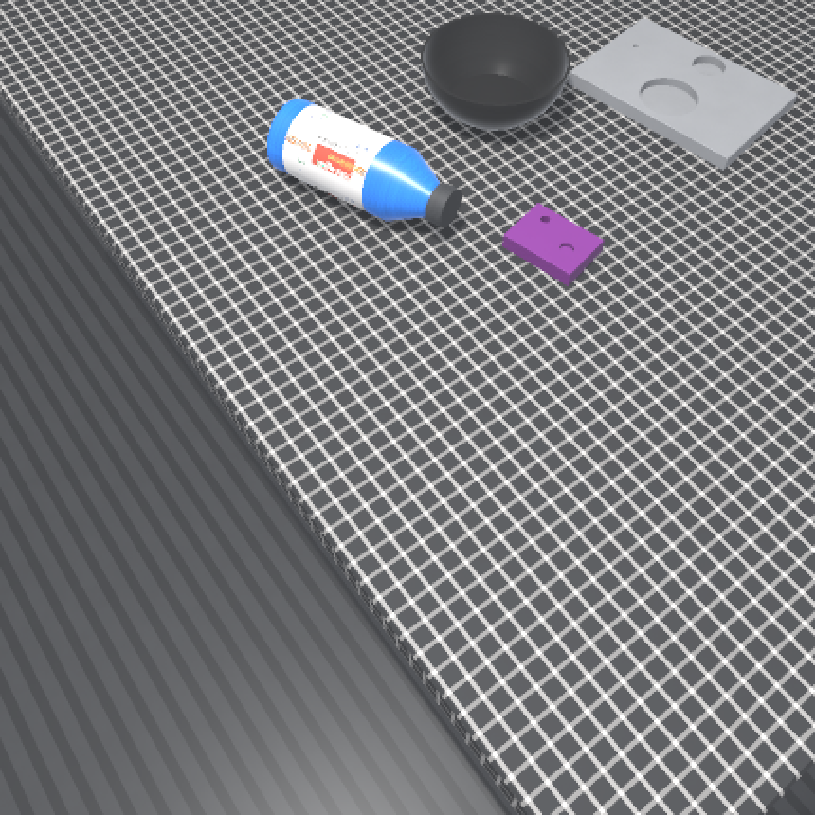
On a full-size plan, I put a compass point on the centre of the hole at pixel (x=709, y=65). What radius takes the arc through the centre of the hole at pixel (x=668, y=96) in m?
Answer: 0.060
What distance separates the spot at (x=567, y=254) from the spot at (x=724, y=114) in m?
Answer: 0.215
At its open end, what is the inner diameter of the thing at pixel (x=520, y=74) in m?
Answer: 0.117
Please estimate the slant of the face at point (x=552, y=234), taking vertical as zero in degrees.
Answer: 89
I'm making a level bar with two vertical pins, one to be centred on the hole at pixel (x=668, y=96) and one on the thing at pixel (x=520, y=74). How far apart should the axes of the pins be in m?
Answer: 0.149
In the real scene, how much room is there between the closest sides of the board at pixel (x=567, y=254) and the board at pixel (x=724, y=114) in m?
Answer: 0.140
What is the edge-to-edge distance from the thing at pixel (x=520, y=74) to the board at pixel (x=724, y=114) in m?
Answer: 0.023
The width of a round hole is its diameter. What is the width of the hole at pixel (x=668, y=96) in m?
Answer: 0.050
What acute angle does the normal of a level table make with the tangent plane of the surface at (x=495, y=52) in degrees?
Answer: 36
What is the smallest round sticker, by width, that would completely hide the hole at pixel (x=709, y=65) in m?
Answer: 0.029
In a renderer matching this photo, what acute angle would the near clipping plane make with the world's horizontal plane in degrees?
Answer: 32
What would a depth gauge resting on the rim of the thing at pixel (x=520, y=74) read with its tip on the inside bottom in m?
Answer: 0.042
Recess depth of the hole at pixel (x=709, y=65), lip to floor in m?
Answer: 0.007
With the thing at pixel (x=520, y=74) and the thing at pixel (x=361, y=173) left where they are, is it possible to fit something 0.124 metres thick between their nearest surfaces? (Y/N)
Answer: N
